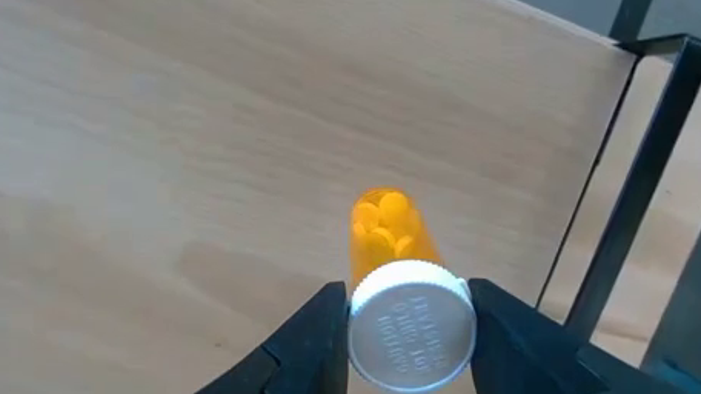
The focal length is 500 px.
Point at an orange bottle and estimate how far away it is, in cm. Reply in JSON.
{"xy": [386, 228], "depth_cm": 14.4}
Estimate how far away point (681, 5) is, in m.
1.169
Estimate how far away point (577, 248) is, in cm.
20.3
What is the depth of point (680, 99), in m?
0.159
